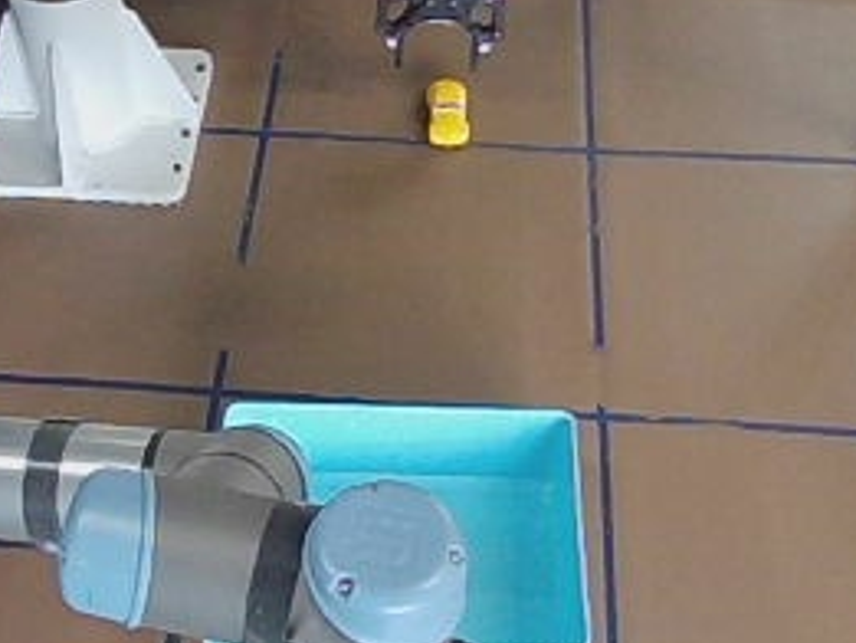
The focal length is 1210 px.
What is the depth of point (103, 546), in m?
0.57
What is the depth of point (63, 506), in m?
0.70
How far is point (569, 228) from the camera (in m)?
1.39
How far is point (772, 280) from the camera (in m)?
1.35
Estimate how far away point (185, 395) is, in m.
1.25
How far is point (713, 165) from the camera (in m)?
1.45
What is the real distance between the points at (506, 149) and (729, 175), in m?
0.27
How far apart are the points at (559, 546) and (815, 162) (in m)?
0.64
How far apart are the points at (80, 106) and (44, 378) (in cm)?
33.4
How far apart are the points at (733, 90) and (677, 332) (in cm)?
41.4
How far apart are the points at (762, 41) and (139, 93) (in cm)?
80.9
